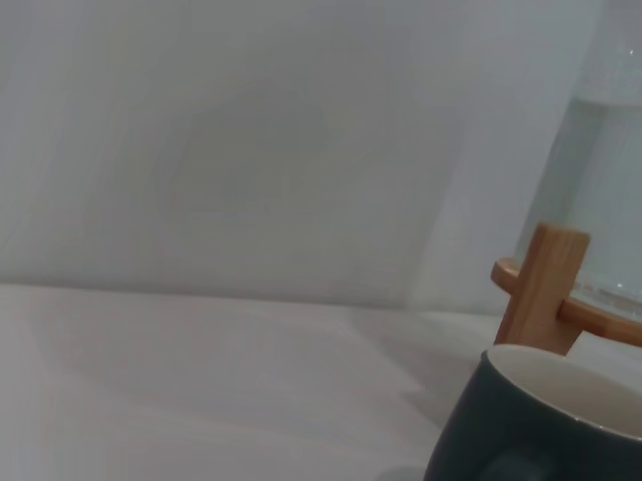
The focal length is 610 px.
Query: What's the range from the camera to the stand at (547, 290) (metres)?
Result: ~0.336 m
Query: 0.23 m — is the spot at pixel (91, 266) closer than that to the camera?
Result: no
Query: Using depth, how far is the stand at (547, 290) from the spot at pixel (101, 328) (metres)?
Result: ~0.263 m
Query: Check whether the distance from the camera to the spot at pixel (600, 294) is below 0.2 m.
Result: no
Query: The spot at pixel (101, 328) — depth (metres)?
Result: ~0.379 m
